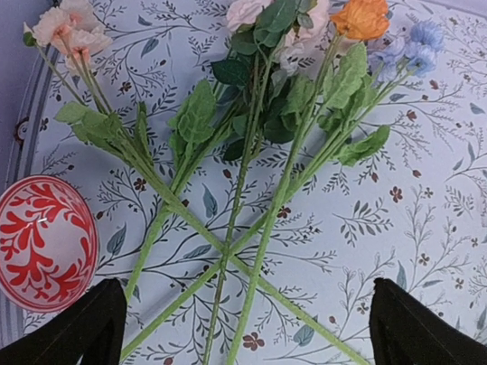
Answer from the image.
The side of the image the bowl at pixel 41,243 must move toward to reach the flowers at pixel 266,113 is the right.
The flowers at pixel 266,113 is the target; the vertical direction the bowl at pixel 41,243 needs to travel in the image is up.
